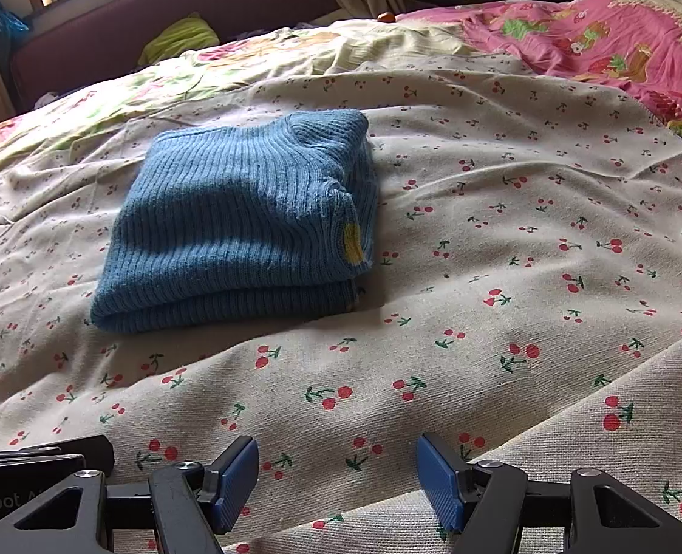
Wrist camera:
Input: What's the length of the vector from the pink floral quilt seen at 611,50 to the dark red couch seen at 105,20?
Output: 84.2 inches
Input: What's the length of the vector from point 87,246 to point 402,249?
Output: 10.4 inches
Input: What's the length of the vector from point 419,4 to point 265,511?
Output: 72.4 inches
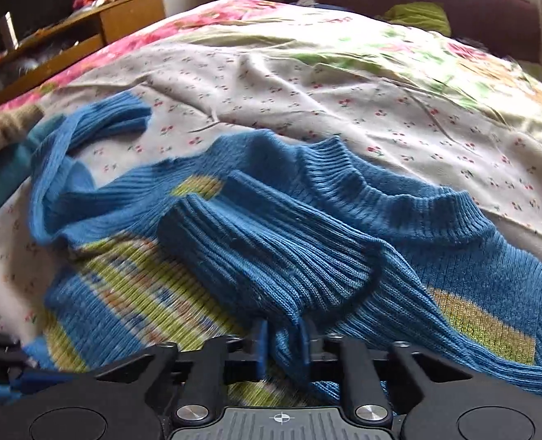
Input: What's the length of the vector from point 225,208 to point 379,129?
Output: 7.7 inches
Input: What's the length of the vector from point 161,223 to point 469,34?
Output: 75.0 inches
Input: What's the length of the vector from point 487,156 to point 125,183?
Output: 14.2 inches
